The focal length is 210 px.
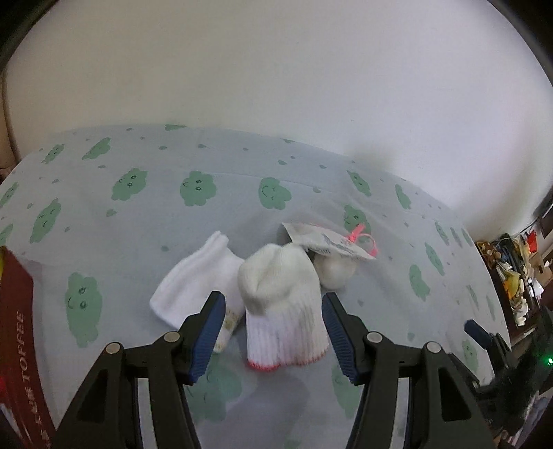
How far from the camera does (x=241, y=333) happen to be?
0.151 m

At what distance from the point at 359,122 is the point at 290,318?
13.84 inches

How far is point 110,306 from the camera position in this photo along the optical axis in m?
0.128

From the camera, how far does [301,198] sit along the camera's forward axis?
0.279 meters

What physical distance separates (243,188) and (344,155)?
0.237 meters

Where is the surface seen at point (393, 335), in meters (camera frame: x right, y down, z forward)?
(0.127, 0.105, 0.182)

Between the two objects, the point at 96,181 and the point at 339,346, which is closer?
the point at 339,346

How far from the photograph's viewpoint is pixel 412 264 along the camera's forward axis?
0.263m

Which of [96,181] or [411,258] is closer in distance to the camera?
[96,181]

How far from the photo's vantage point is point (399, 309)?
20.4 centimetres

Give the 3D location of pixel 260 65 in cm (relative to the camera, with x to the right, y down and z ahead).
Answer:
(-2.1, -27.0, 25.2)

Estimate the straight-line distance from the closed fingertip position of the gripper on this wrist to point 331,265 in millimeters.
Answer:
71

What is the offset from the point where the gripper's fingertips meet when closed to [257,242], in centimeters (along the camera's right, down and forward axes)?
(-1.6, -2.9, 8.3)

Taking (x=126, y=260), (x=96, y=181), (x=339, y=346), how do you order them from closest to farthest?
(x=339, y=346)
(x=126, y=260)
(x=96, y=181)

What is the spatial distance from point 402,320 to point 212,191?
27.0 cm

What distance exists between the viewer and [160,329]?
0.439 ft

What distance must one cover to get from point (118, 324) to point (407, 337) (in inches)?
11.09

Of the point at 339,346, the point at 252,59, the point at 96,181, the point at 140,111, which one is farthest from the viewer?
the point at 140,111

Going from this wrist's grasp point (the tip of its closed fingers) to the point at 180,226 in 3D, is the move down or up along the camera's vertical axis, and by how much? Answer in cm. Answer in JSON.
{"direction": "up", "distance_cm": 4.5}

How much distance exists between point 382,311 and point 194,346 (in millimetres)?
200

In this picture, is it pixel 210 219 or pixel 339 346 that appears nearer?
pixel 339 346

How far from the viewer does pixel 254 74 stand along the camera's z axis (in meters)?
0.266

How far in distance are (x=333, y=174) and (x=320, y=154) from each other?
61mm

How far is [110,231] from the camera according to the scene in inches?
6.62

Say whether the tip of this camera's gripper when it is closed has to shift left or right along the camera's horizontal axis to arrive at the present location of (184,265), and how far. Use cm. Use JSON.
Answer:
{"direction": "left", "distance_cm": 6.5}

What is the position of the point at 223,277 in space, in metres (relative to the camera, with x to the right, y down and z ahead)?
(-0.038, 0.031, 0.154)

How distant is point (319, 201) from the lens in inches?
11.26
